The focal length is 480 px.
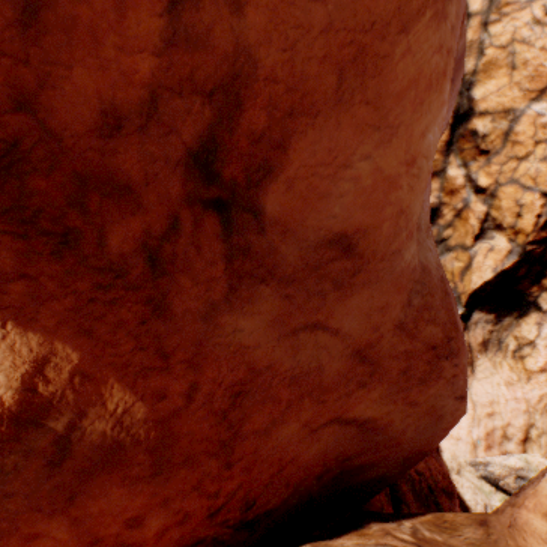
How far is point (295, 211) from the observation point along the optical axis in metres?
3.98

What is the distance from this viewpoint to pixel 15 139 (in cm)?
259

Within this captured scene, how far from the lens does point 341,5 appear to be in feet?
10.9

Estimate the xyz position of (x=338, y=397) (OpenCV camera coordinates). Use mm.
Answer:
(703, 1365, 5161)

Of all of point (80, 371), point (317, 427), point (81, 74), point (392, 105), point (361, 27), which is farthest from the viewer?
point (317, 427)

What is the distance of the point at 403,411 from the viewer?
6.18m

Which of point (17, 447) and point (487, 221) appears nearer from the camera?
point (17, 447)

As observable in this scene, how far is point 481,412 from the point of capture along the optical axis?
2049 cm

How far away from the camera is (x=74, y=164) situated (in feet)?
9.20

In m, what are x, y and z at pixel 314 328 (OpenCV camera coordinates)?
(0.38, 0.53, 4.50)

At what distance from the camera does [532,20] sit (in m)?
20.6

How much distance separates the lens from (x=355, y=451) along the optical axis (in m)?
6.04

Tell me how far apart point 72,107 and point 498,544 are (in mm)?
5823

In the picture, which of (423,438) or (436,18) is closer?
(436,18)

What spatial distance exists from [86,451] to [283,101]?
2.75 meters

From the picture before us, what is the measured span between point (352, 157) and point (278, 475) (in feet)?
10.8

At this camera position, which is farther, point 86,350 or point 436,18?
point 436,18

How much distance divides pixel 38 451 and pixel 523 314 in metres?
24.1

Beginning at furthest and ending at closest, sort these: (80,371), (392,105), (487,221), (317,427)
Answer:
(487,221) > (317,427) > (392,105) > (80,371)

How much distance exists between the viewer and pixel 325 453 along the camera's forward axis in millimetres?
5563

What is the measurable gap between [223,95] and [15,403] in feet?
7.56

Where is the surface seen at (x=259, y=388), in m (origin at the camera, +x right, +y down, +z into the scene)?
(-0.13, 1.02, 4.14)

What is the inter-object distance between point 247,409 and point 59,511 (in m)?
1.66
